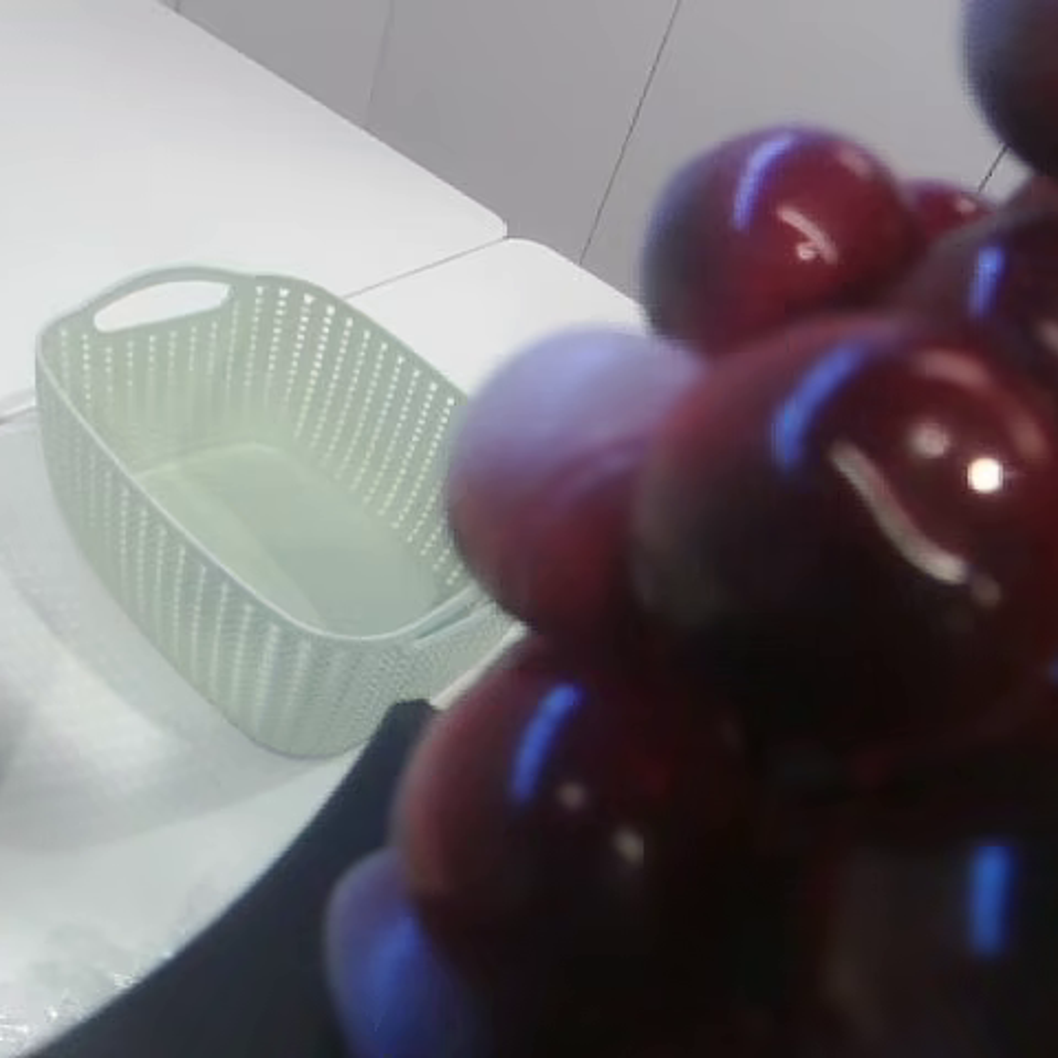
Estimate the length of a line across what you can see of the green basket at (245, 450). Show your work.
Actual size ~ 17.0 cm
Edge pixels: (113, 594), (444, 379)
Size in the image = sqrt((444 - 113)**2 + (594 - 379)**2) = 395 px
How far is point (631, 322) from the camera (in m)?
0.784
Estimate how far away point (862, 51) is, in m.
1.096
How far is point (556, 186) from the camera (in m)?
1.375
